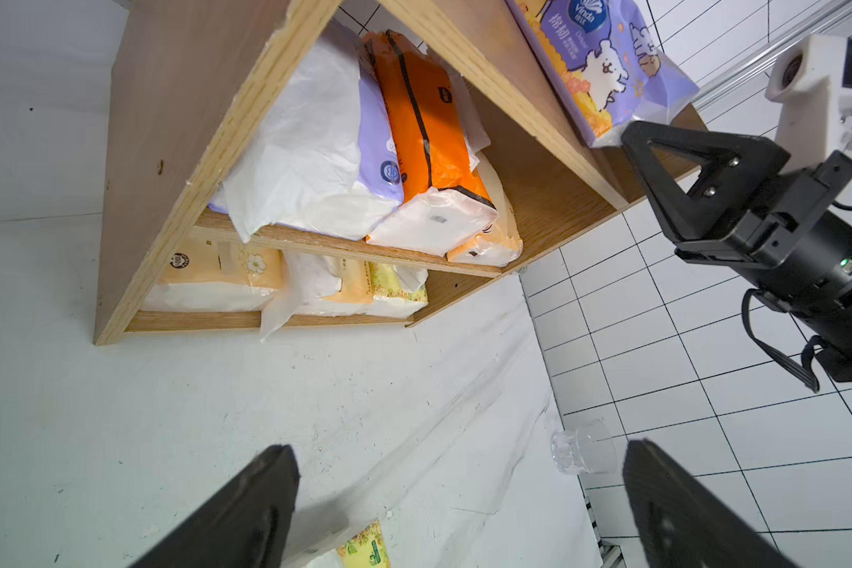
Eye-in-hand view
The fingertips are 27.7 centimeters off the table.
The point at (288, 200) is 23.3 centimeters above the table.
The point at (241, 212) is 21.4 centimeters above the table.
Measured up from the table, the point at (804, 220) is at 39.5 centimeters.
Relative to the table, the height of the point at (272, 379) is 0.0 centimeters.
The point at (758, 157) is 39.3 centimeters above the table.
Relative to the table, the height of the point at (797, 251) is 38.6 centimeters.
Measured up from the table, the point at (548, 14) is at 34.2 centimeters.
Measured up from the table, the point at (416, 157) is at 23.6 centimeters.
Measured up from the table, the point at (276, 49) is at 27.8 centimeters.
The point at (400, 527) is 0.0 centimeters above the table.
